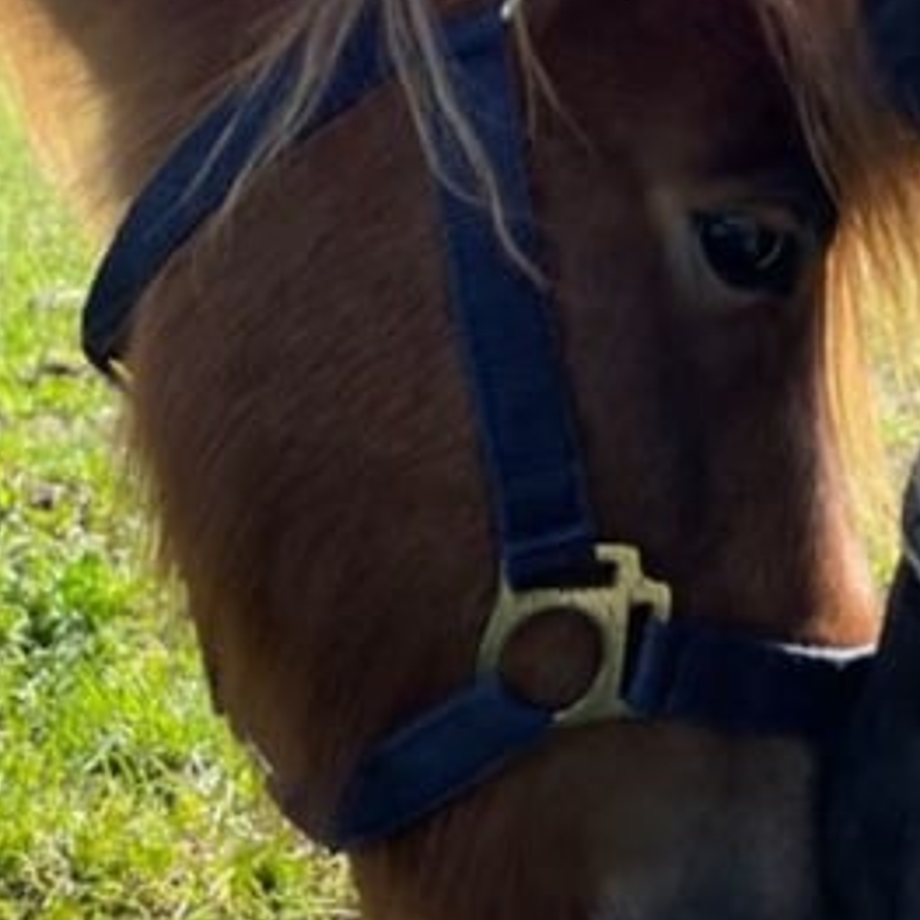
In the real world, how wide is the brass buckle @ x=596, y=613, in m? No need to be exact. Digits only.
=> 0.04
camera to the brass buckle @ x=596, y=613 distance pls
Measure in m. No need to be exact. Digits only.
=> 0.89
